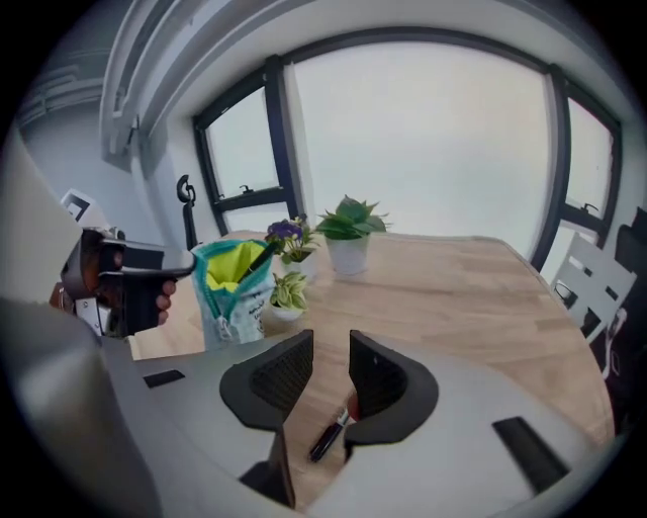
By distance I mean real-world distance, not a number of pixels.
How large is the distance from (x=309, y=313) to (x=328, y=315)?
0.035 metres

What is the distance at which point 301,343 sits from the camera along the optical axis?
8.6cm

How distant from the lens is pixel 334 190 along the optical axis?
2.946 feet

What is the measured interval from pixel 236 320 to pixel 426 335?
258 mm

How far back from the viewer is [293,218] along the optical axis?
97.5cm

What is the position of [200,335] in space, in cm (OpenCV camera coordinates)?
(-26.3, 15.7, 23.3)

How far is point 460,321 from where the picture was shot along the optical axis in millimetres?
197

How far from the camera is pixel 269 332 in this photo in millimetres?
239

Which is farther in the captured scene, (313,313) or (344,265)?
(344,265)

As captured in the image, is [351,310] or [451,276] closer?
[351,310]

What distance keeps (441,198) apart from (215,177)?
1767 mm

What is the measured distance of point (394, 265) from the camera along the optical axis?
362 millimetres

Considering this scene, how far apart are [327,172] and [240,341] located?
93.9cm

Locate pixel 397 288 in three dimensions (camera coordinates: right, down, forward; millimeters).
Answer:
(135, 63, 291)

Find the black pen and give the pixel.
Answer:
(329, 437)

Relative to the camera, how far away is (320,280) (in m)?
0.348

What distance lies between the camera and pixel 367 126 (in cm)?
65.0

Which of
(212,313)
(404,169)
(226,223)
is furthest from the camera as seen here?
(226,223)
